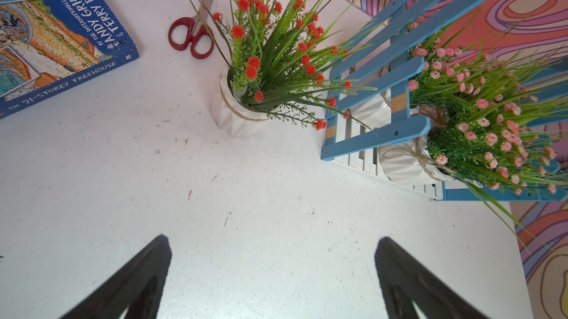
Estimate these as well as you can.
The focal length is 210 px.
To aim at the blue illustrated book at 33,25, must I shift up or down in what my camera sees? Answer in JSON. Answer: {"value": "up"}
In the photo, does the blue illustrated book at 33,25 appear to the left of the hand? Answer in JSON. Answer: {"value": true}
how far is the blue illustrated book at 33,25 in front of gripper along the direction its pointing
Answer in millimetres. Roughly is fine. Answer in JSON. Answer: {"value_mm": 180}
